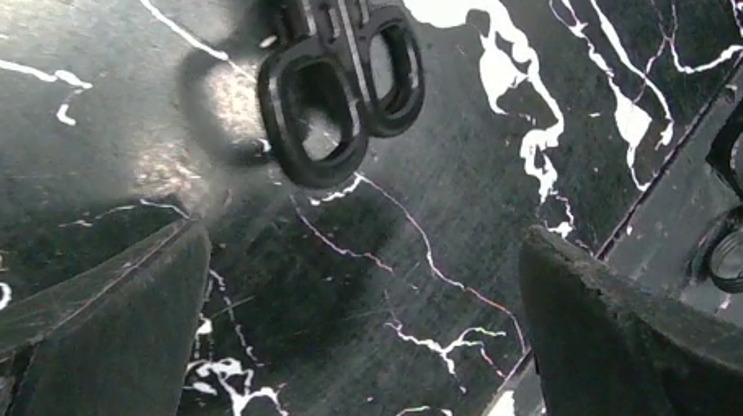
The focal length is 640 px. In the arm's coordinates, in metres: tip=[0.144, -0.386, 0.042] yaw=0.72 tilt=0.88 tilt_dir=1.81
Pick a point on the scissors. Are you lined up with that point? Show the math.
Scissors: at (337, 84)
Spot straight below the gripper: (315, 222)
Error right in the image ≈ 0.000 m
Error up in the image ≈ 0.036 m
Image right, in the arm's axes = (cos(yaw), sin(yaw)) = (cos(0.72), sin(0.72)) = (0.752, 0.659)
Image up, in the arm's axes = (-sin(yaw), cos(yaw)) = (-0.659, 0.752)
Move = error right × image right + error up × image up = 0.000 × (0.752, 0.659) + 0.036 × (-0.659, 0.752) = (-0.024, 0.027) m
Goal = tip + move = (0.144, -0.386) + (-0.024, 0.027) = (0.120, -0.359) m
Distance to move = √((-0.024)² + 0.027²) = 0.036 m
Lined up (within 0.02 m)? 0.036 ≥ 0.02, so no
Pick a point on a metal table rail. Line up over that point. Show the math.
Metal table rail: at (727, 101)
Spot straight below the gripper: (315, 222)
Error right in the image ≈ 0.174 m
Error up in the image ≈ 0.031 m
Image right, in the arm's axes = (cos(yaw), sin(yaw)) = (cos(0.72), sin(0.72)) = (0.752, 0.659)
Image up, in the arm's axes = (-sin(yaw), cos(yaw)) = (-0.659, 0.752)
Move = error right × image right + error up × image up = 0.174 × (0.752, 0.659) + 0.031 × (-0.659, 0.752) = (0.110, 0.138) m
Goal = tip + move = (0.144, -0.386) + (0.110, 0.138) = (0.254, -0.248) m
Distance to move = √(0.110² + 0.138²) = 0.176 m
Lined up before the move (within 0.02 m)? 0.176 ≥ 0.02, so no
